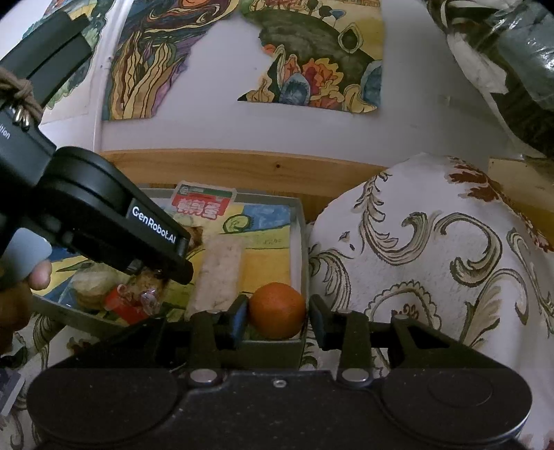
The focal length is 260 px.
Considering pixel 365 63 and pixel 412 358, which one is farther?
pixel 365 63

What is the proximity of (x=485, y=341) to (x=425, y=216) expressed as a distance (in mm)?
136

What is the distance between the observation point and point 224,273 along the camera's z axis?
8.11 inches

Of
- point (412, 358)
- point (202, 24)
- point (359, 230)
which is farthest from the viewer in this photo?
point (202, 24)

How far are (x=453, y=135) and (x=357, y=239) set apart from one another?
361mm

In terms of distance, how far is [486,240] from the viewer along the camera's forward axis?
12.8cm

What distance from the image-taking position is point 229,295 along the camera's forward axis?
0.183 meters

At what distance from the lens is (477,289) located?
11.2cm

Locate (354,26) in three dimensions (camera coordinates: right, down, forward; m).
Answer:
(0.133, -0.380, 0.334)

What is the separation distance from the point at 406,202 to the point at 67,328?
1.103 ft

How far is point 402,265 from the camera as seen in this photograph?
0.625 feet

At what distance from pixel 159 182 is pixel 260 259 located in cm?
21.8

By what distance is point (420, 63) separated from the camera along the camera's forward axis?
13.72 inches

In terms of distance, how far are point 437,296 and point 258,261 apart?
0.186 m

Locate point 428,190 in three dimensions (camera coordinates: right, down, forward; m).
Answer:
(0.141, -0.046, 0.215)

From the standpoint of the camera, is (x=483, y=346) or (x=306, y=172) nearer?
(x=483, y=346)

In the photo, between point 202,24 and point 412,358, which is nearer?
point 412,358

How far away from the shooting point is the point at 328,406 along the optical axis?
46 millimetres

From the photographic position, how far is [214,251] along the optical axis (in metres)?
0.237

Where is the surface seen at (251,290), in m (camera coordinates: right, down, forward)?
(-0.027, 0.047, 0.235)

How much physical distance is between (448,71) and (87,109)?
741 millimetres

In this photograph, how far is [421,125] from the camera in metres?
0.387

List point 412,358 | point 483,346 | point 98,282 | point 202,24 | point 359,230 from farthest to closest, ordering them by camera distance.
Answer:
point 202,24 > point 359,230 > point 98,282 > point 483,346 > point 412,358
